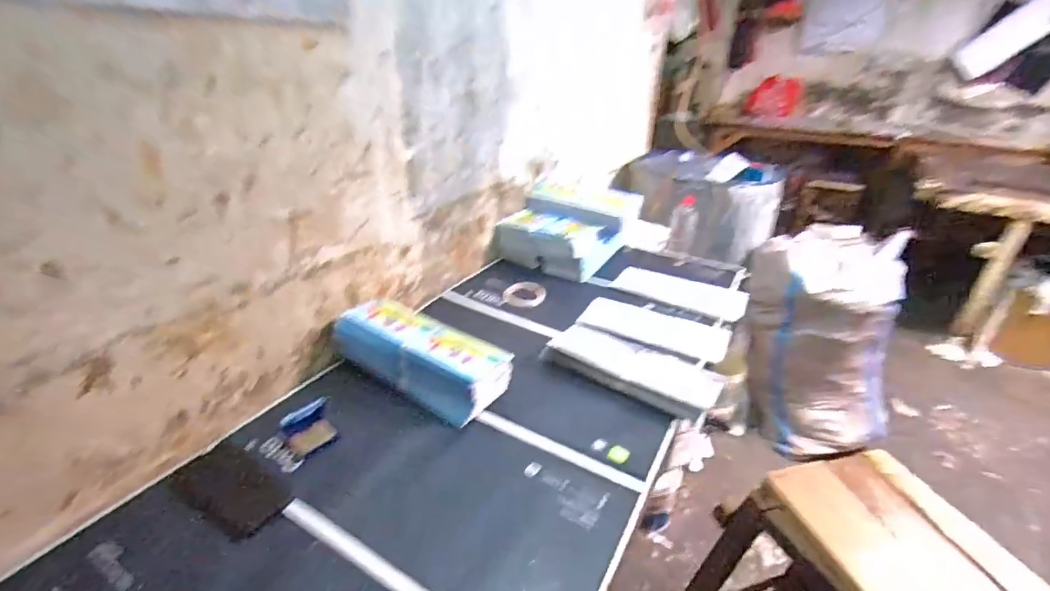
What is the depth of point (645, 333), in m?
1.057
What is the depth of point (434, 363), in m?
0.838
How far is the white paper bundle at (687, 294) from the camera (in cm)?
121.0
